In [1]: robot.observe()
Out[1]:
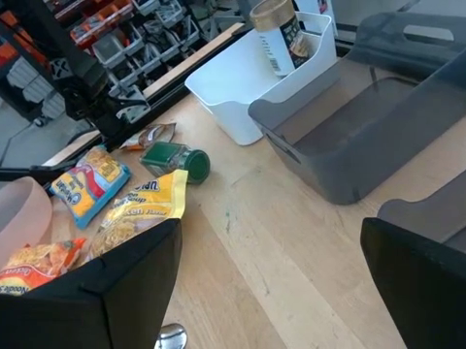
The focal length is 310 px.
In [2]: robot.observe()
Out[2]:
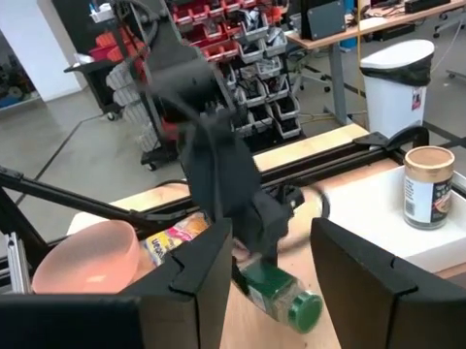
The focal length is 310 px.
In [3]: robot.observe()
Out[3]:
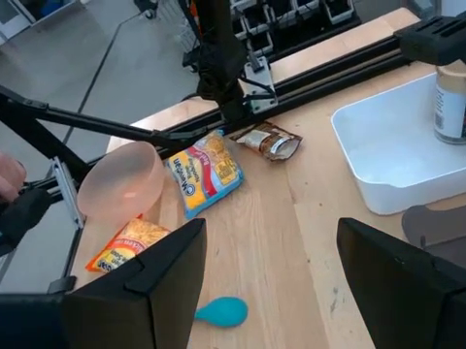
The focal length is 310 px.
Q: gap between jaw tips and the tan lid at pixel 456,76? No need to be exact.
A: 35 cm
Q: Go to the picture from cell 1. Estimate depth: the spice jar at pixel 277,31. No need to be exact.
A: 43 cm
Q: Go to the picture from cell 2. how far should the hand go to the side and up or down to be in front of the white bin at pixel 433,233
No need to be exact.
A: 27 cm to the right, 18 cm down
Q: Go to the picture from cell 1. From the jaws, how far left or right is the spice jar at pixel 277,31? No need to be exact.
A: 4 cm to the right
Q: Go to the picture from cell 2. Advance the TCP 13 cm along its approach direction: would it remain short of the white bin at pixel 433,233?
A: yes
